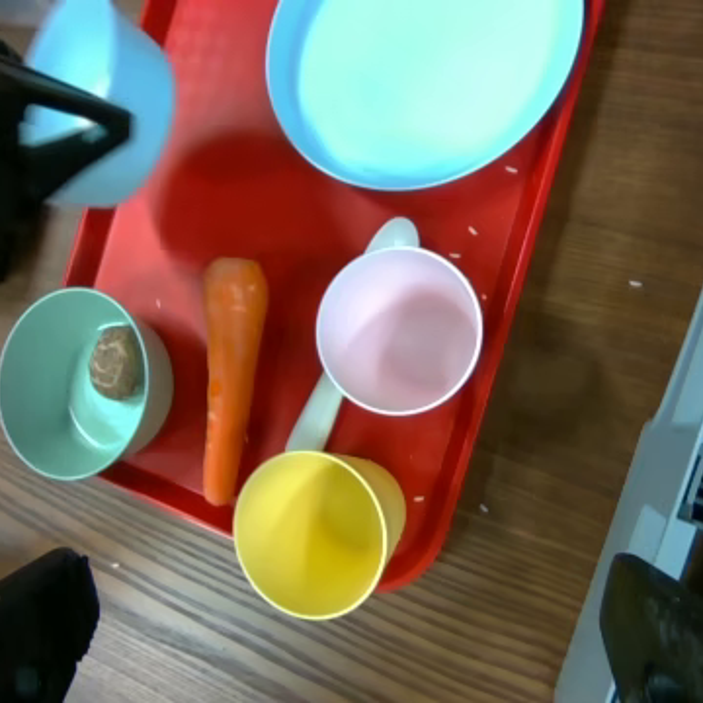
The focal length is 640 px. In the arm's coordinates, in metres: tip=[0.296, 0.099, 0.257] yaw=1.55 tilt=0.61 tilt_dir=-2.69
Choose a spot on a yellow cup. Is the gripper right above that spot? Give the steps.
Yellow cup: at (319, 508)
Where the gripper would land: (489, 464)
Gap right in the image ≈ -0.092 m
Gap up in the image ≈ -0.026 m
Image right, in the arm's axes = (cos(yaw), sin(yaw)) = (cos(1.55), sin(1.55)) = (0.021, 1.000)
Image up, in the arm's axes = (-sin(yaw), cos(yaw)) = (-1.000, 0.021)
Move = gap right × image right + gap up × image up = -0.092 × (0.021, 1.000) + (-0.026) × (-1.000, 0.021) = (0.024, -0.093) m
Goal = tip + move = (0.296, 0.099) + (0.024, -0.093) = (0.320, 0.006) m
Distance to move = √(0.024² + (-0.093)²) = 0.096 m
Lined up (within 0.02 m)? 0.096 ≥ 0.02, so no
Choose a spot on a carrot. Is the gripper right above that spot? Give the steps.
Carrot: at (237, 291)
Where the gripper would land: (489, 464)
Gap right in the image ≈ -0.137 m
Gap up in the image ≈ 0.096 m
Image right, in the arm's axes = (cos(yaw), sin(yaw)) = (cos(1.55), sin(1.55)) = (0.021, 1.000)
Image up, in the arm's axes = (-sin(yaw), cos(yaw)) = (-1.000, 0.021)
Move = gap right × image right + gap up × image up = -0.137 × (0.021, 1.000) + 0.096 × (-1.000, 0.021) = (-0.099, -0.135) m
Goal = tip + move = (0.296, 0.099) + (-0.099, -0.135) = (0.197, -0.036) m
Distance to move = √((-0.099)² + (-0.135)²) = 0.167 m
Lined up (within 0.02 m)? 0.167 ≥ 0.02, so no
